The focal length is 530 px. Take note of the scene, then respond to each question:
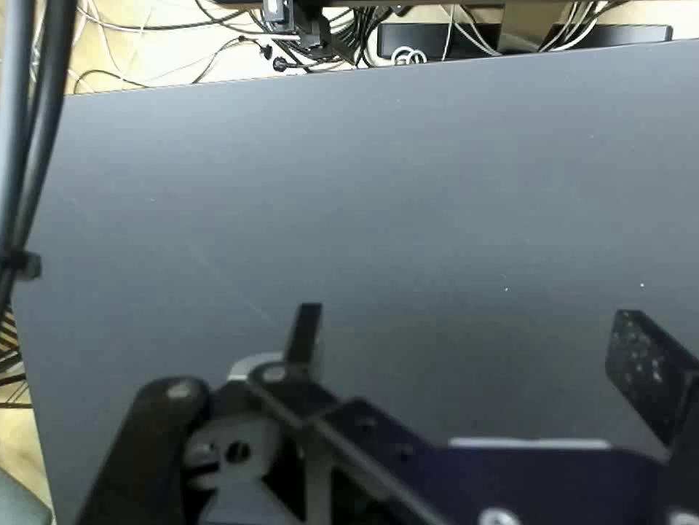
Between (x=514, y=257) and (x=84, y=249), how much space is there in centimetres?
46.5

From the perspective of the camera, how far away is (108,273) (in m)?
0.610

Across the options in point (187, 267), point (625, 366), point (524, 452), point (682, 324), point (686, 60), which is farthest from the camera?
point (187, 267)

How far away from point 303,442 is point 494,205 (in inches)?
17.07

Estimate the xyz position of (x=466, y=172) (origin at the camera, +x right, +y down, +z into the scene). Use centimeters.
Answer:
(10.9, -8.4, 49.5)

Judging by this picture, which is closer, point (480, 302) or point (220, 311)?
point (480, 302)

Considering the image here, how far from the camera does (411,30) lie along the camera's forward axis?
1.408 m

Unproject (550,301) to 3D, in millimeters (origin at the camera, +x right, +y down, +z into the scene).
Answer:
(192, 37, 504)

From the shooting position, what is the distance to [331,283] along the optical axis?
0.552 meters

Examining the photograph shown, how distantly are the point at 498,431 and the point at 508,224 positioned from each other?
21.4cm

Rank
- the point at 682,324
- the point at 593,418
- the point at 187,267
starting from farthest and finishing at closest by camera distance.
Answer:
the point at 187,267
the point at 593,418
the point at 682,324

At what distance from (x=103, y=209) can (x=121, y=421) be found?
0.847ft

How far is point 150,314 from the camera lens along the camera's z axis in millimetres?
611

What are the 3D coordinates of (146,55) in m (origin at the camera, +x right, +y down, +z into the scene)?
(-0.645, -0.661, 1.734)

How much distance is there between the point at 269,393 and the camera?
0.360 feet

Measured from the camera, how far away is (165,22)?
5.561ft

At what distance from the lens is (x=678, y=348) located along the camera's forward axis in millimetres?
130

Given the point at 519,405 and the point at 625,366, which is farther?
the point at 519,405

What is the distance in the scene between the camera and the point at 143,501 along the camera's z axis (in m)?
0.081

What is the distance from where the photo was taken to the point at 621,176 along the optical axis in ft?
1.527

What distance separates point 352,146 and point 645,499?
46.2 cm

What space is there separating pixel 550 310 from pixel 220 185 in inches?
13.85

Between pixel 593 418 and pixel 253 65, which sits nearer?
pixel 593 418
